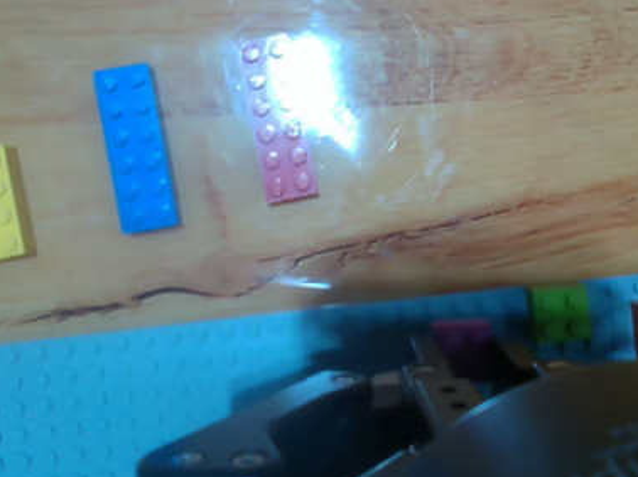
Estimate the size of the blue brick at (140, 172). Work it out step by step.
Physical size ≈ 4.8 cm
Edge pixels: (122, 67), (151, 230)
Size in the image = sqrt((151 - 122)^2 + (230 - 67)^2) = 166 px
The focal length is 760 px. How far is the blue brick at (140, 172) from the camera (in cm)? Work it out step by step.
Depth = focal length * physical size / size in the image = 760 * 4.8 / 166 = 22.0 cm
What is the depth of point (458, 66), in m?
0.237
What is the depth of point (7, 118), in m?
0.231
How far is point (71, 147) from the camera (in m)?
0.232
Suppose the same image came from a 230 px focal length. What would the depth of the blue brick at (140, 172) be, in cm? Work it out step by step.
Depth = focal length * physical size / size in the image = 230 * 4.8 / 166 = 6.7 cm
